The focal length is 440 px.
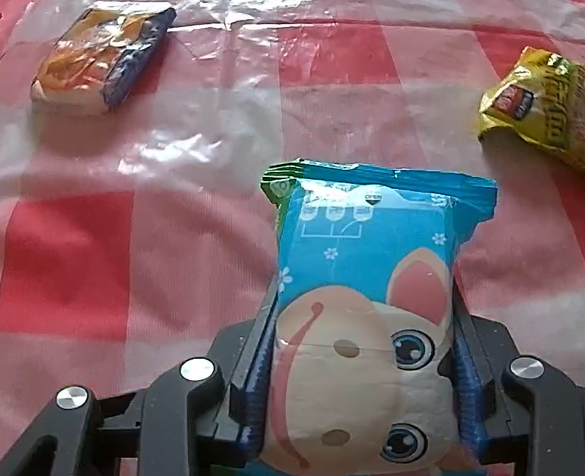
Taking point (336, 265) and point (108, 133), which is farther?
point (108, 133)

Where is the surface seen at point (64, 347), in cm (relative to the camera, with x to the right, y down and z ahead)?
(-7.6, 3.8, 12.8)

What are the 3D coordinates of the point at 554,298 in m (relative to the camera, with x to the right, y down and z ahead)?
(0.094, 0.025, 0.137)

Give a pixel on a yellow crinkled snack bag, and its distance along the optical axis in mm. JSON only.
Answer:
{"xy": [576, 128], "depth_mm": 157}

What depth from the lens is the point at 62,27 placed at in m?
0.210

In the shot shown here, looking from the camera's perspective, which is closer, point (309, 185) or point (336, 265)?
point (336, 265)

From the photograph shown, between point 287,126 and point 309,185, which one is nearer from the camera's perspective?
point 309,185

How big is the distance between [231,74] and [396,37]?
9.0cm

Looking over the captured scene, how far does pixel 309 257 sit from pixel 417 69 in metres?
0.136

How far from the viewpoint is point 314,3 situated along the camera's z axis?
0.221 meters

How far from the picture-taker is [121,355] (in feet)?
0.421

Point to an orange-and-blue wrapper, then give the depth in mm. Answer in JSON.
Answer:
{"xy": [104, 61], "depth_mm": 174}

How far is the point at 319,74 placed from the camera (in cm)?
19.0

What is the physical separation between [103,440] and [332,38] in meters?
0.200

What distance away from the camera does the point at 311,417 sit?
84 mm

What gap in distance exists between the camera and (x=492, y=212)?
0.118 m

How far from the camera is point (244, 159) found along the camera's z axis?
6.51 inches

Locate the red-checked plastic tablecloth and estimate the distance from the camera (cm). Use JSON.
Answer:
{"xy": [512, 11], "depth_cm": 23.0}

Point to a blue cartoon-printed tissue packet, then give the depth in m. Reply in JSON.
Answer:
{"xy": [370, 317], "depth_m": 0.093}

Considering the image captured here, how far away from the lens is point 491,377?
0.076 meters

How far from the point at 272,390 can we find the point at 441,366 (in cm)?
3.6
